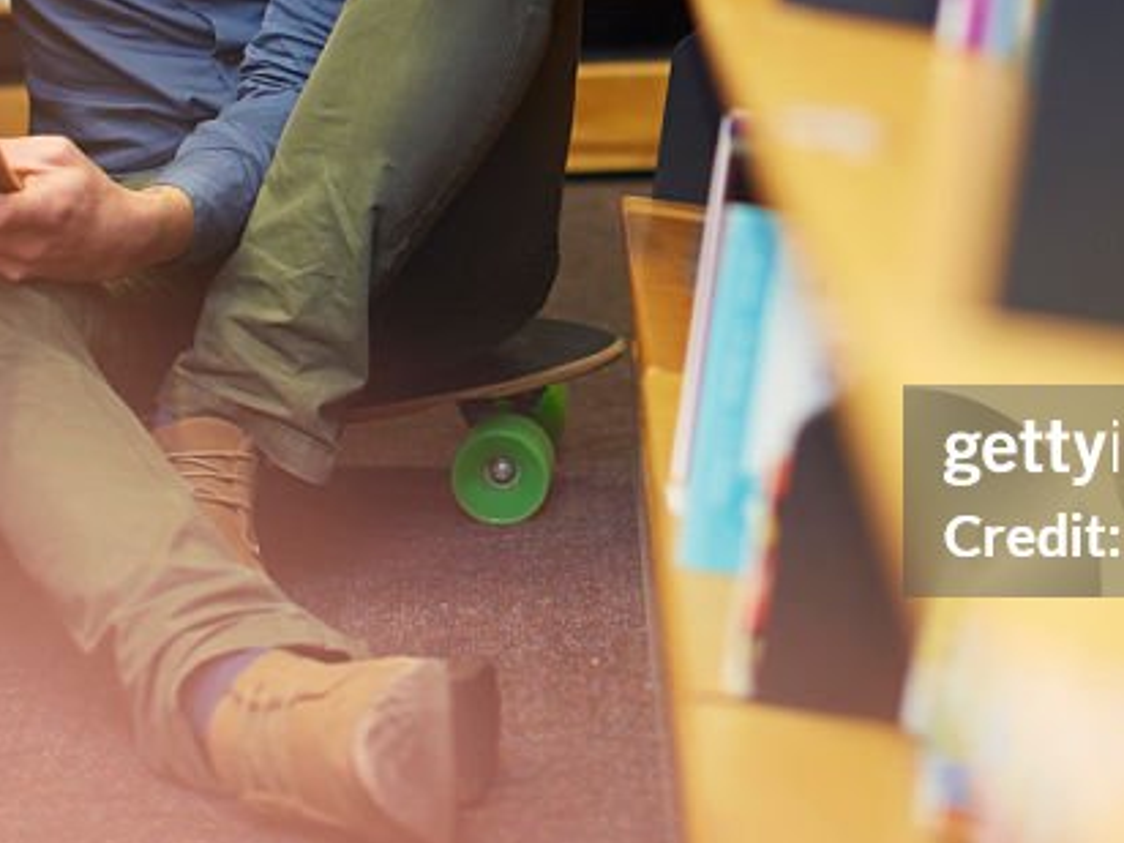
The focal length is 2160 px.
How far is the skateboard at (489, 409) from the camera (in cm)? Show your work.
Edge pixels: (615, 332), (460, 512)
Physical size ~ 19.4 cm
Apparent size = sqrt((615 - 460)**2 + (512 - 332)**2) = 238 px
Depth = focal length * physical size / apparent size = 2160 * 19.4 / 238 = 176.1 cm
